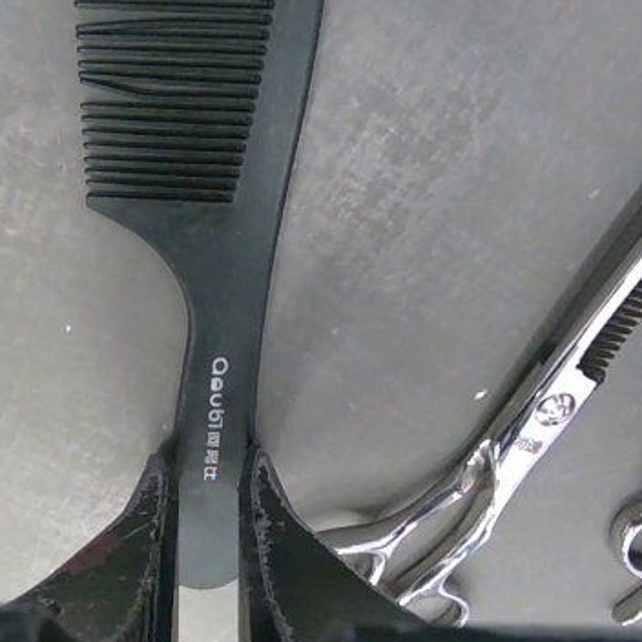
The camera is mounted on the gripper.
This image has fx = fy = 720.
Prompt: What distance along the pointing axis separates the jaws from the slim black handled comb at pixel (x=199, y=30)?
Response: 2.5 cm

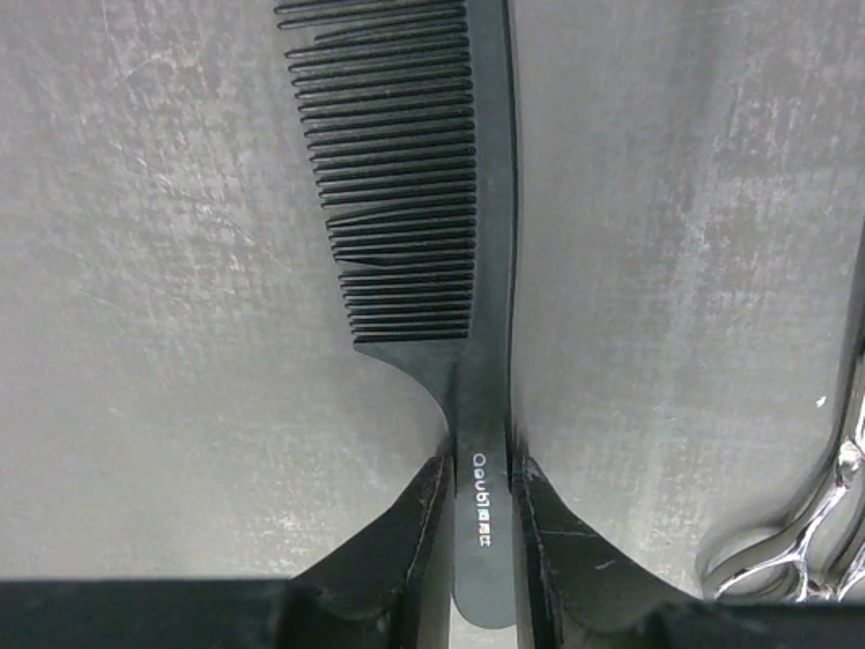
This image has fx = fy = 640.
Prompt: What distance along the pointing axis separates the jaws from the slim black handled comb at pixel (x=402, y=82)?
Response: 2.3 cm

